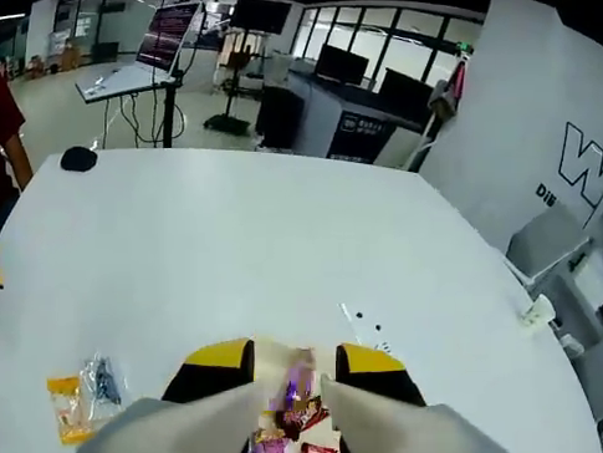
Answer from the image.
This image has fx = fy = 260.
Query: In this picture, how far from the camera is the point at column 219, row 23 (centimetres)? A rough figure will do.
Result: 316 centimetres
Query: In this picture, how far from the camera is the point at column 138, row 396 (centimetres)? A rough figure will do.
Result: 18 centimetres
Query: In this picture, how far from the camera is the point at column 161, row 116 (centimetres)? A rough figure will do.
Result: 244 centimetres
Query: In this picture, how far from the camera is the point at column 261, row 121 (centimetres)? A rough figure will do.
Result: 251 centimetres
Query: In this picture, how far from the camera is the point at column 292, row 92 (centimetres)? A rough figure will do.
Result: 242 centimetres
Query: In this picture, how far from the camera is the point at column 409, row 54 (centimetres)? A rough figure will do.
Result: 301 centimetres
